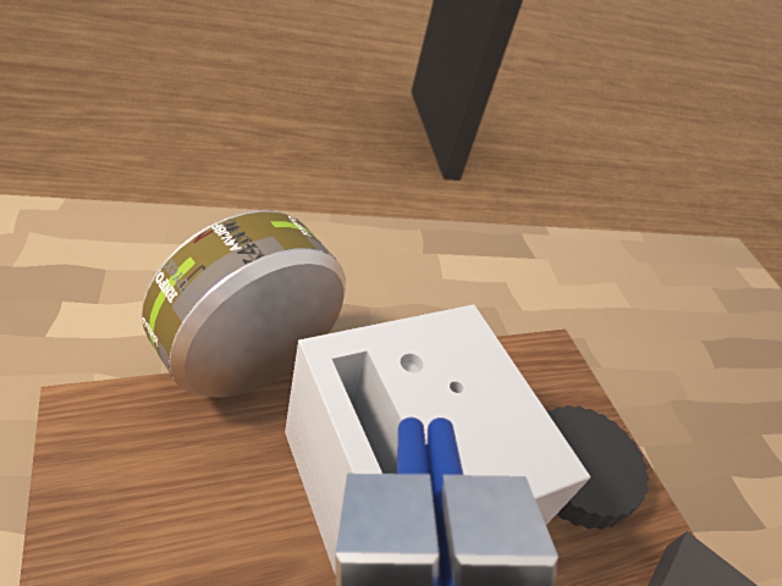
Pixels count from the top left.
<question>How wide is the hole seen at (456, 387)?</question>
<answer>5 mm</answer>
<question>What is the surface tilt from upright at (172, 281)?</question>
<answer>40 degrees</answer>
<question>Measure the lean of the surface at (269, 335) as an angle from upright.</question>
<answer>0 degrees</answer>
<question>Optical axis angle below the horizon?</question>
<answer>44 degrees</answer>
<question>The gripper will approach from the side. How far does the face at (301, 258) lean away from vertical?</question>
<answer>40 degrees</answer>
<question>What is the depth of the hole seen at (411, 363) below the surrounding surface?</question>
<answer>6 mm</answer>
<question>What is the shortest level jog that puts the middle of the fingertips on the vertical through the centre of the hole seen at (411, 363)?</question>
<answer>56 mm</answer>
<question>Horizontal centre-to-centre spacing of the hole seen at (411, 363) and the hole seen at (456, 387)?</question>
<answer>19 mm</answer>
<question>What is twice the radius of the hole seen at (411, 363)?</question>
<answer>9 mm</answer>
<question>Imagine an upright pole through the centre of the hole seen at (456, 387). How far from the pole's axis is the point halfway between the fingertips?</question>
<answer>52 mm</answer>
